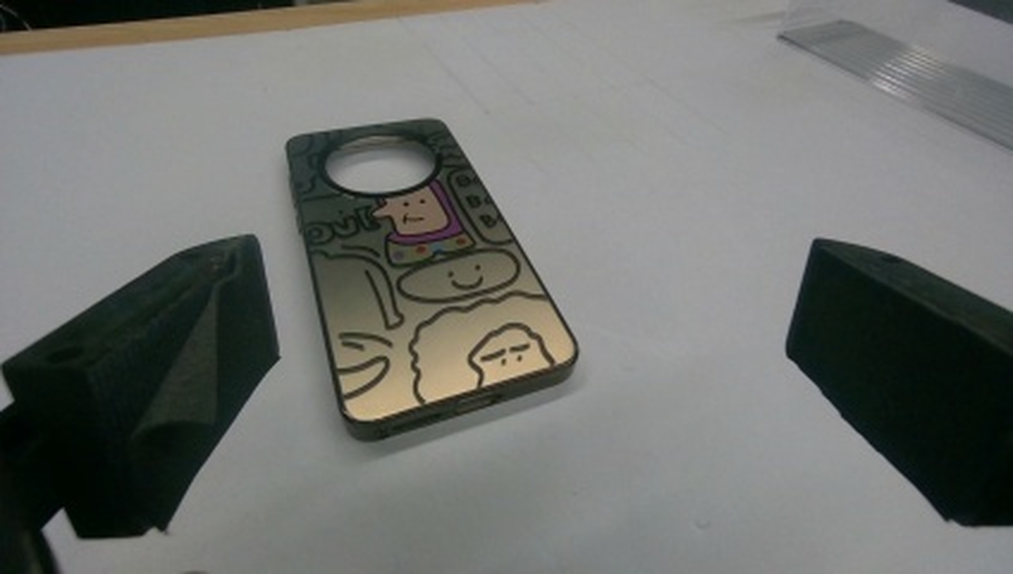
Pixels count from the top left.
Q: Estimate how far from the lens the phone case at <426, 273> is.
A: 19.3 centimeters
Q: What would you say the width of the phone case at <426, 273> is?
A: 7.8 centimeters
